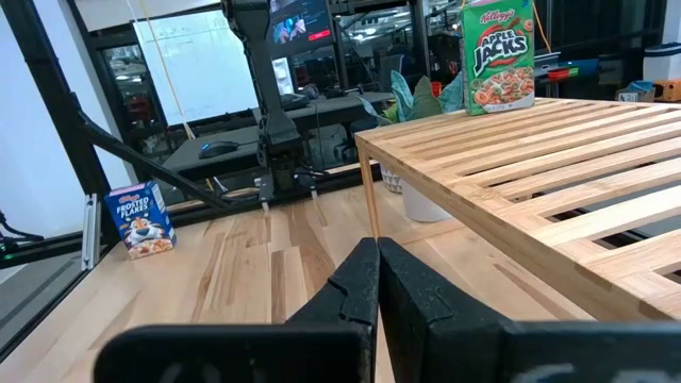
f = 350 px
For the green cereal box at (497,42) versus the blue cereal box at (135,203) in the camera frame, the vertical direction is up.
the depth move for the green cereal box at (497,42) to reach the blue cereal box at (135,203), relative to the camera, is farther
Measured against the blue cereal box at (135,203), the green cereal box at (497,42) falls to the right in the image.
